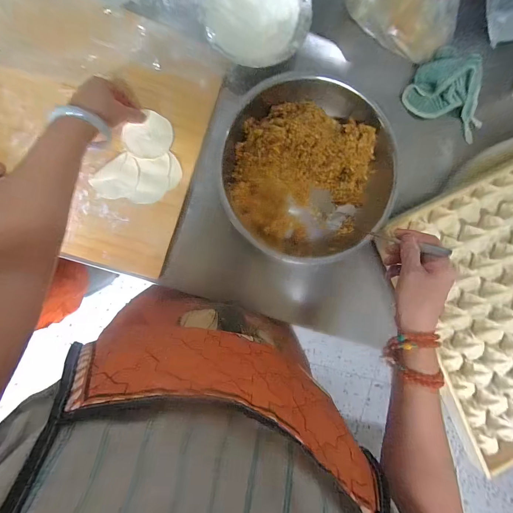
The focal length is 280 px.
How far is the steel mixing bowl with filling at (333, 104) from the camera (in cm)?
47.4
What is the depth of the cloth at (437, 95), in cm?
50.1
